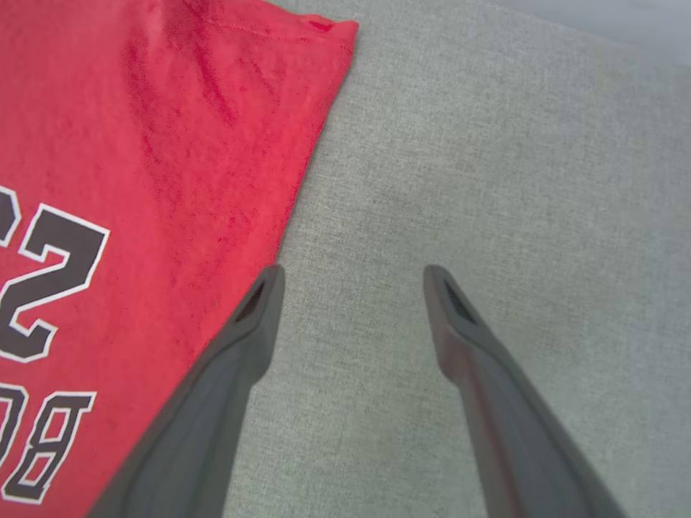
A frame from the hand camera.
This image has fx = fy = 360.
**distance from camera to the spot at pixel <412, 218>?**
7.3 inches

**Quick one: depth of the spot at pixel <65, 307>?**
6.9 inches

**Depth to the spot at pixel <145, 114>, please.**
7.2 inches

**what's the real distance the spot at pixel <526, 139> to the spot at pixel <498, 124>**
0.7 inches

**Depth reading at the spot at pixel <566, 185>?**
7.5 inches

